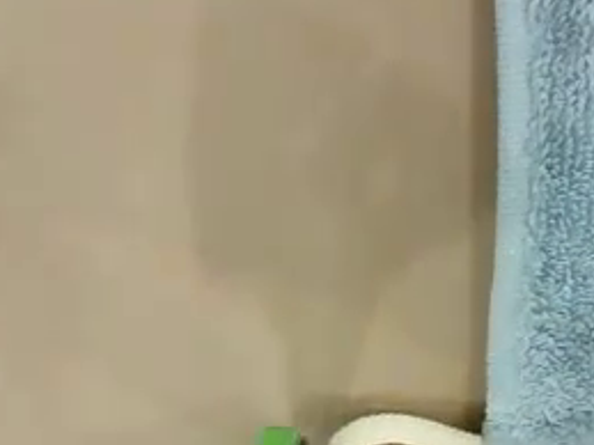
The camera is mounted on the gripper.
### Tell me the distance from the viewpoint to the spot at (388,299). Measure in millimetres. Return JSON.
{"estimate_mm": 148}

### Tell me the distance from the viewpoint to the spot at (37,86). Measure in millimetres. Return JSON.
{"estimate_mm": 142}

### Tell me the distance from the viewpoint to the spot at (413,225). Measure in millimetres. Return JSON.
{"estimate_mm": 143}

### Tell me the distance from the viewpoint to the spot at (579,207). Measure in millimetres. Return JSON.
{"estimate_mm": 137}

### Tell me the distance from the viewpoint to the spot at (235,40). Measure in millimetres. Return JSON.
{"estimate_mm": 135}

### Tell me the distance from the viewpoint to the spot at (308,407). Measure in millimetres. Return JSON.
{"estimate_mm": 159}

